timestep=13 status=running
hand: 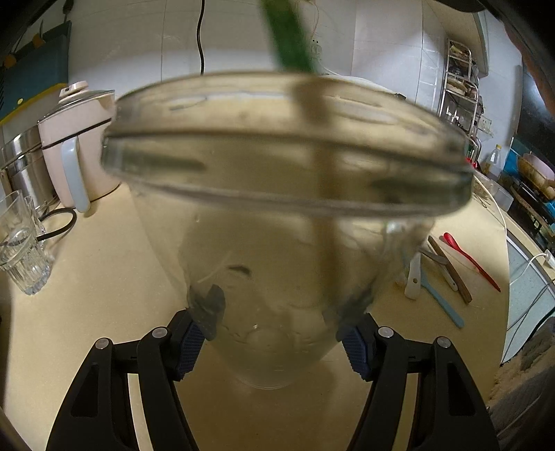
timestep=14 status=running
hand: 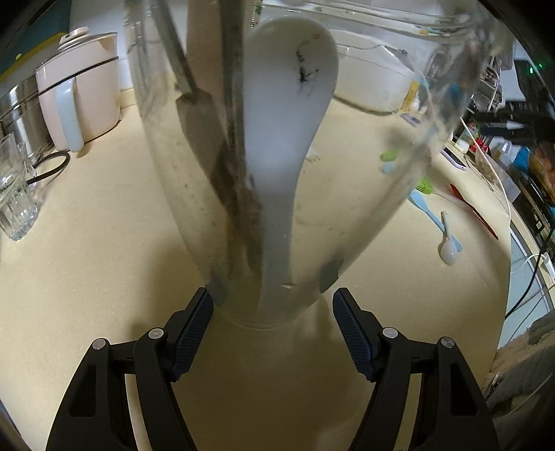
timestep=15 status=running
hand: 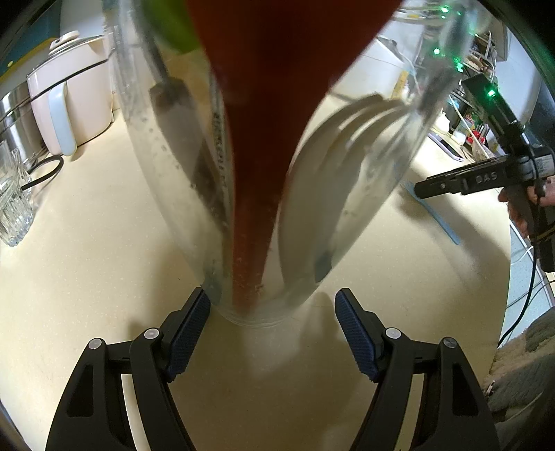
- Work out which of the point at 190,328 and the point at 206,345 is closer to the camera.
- The point at 190,328
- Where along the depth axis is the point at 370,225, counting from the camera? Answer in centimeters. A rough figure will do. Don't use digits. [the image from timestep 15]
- Seventeen centimetres
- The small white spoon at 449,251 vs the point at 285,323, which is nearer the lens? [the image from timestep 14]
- The point at 285,323
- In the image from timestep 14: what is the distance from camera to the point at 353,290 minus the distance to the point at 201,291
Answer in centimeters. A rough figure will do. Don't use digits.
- Four centimetres
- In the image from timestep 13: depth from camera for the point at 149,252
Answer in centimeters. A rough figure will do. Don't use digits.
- Twenty-one centimetres
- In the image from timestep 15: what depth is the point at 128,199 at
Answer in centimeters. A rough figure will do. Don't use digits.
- Seventeen centimetres
